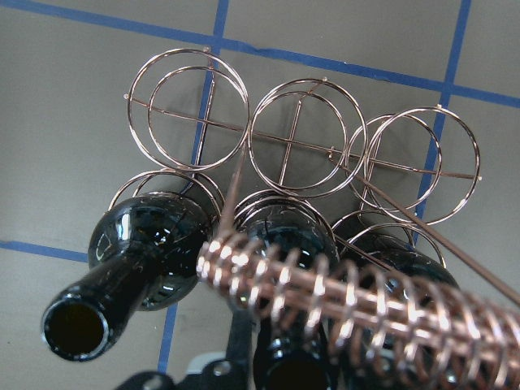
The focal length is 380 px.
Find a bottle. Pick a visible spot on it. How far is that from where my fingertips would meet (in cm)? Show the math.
Where the fingertips would meet: at (290, 333), depth ≈ 16.0 cm
Bottle: at (147, 241), depth ≈ 20.1 cm
Forward = object depth − fingertip depth = 20.1 − 16.0 = 4.1 cm
Right of the fingertips ≈ -7.4 cm
Down from the fingertips ≈ -3.4 cm
Distance = √(forward² + right² + down²) = √(4.1² + (-7.4)² + (-3.4)²) = 9.1 cm
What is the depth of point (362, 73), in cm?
37.6
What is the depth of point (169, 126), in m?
0.377
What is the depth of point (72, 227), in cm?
38.8
